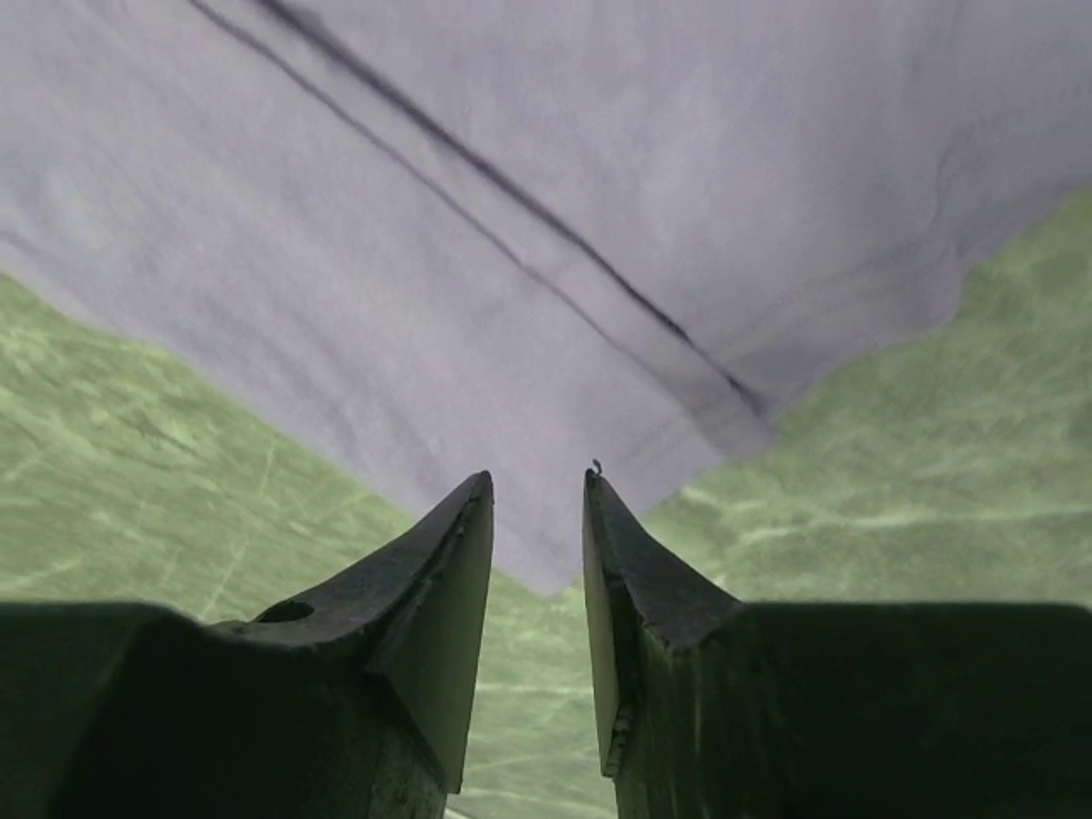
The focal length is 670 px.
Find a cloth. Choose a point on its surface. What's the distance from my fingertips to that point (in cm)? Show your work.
Where the fingertips would meet: at (535, 489), depth ≈ 14.9 cm
Cloth: at (521, 239), depth ≈ 17.7 cm
Ahead = object depth − fingertip depth = 17.7 − 14.9 = 2.8 cm
Right of the fingertips ≈ -0.5 cm
Down from the fingertips ≈ -6.2 cm
Straight-line distance = √(ahead² + right² + down²) = √(2.8² + (-0.5)² + (-6.2)²) = 6.8 cm
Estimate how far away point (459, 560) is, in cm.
10.4
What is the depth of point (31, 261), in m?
0.202
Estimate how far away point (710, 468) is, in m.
0.219
